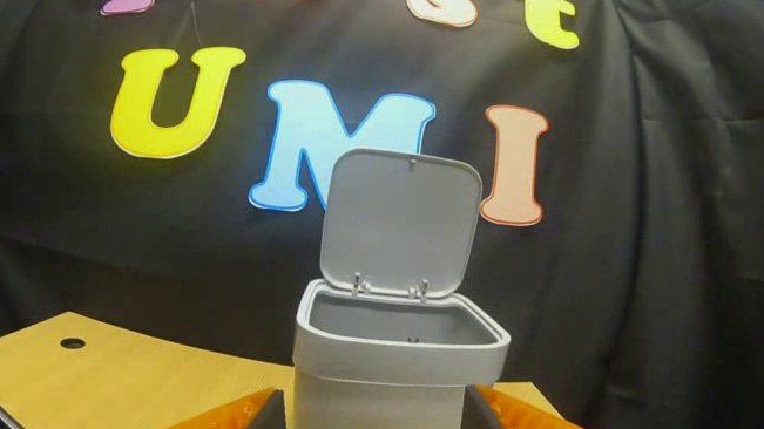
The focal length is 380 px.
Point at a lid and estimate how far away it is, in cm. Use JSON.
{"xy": [405, 196], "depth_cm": 46.1}
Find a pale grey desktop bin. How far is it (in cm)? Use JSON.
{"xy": [431, 348], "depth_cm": 27.4}
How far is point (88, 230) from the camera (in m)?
0.638
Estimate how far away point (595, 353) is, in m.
0.829
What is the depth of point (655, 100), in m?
0.737
